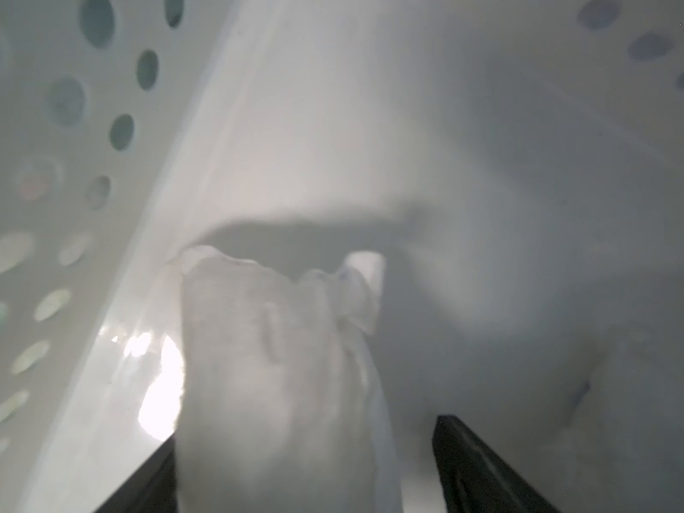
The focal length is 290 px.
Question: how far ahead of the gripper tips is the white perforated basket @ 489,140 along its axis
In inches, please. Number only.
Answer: 1.3

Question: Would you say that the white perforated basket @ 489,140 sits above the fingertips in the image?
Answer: yes

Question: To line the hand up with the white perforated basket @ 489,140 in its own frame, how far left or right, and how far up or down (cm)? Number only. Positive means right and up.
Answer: [5.4, 8.1]

